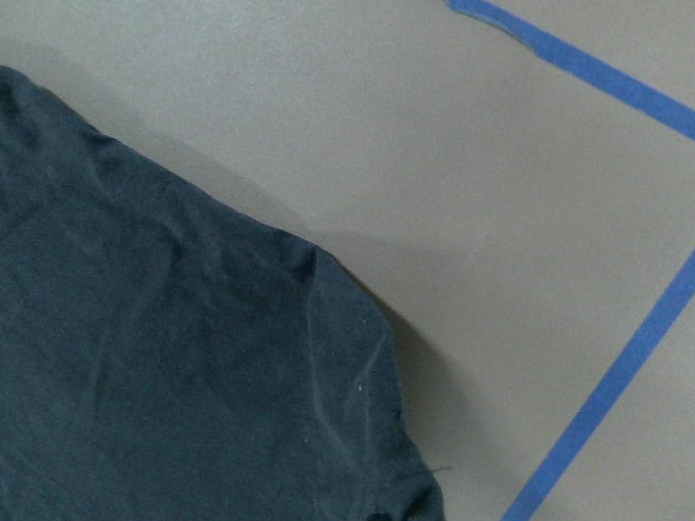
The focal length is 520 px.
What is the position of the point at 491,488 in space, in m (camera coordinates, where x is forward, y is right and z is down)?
(0.240, 0.066, 0.105)

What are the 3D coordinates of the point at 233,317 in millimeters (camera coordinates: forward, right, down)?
(256, -56, 28)

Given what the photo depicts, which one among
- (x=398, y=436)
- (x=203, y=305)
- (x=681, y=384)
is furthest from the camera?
(x=203, y=305)

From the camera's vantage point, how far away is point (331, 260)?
244 mm

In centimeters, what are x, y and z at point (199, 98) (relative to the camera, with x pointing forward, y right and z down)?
(25.4, -7.1, -7.8)

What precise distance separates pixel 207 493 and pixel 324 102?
0.660ft

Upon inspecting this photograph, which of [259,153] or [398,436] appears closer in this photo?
[398,436]

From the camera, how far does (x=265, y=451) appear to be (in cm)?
25.8

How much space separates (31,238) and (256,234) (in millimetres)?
124

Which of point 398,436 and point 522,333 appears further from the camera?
point 522,333

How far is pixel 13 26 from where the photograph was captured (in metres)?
0.272

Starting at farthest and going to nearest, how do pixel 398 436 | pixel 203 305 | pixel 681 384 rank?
pixel 203 305 → pixel 681 384 → pixel 398 436

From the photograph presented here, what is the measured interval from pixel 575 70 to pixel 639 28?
2.9cm

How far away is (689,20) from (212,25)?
205 millimetres

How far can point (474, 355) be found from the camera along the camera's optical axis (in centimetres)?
23.7

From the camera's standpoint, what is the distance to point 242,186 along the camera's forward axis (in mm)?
253

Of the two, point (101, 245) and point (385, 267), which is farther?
point (101, 245)

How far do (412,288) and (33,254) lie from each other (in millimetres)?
197

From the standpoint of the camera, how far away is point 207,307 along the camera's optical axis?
0.848 ft

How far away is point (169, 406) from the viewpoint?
0.266 meters

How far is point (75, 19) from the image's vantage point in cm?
26.4

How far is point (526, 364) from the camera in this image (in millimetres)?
232
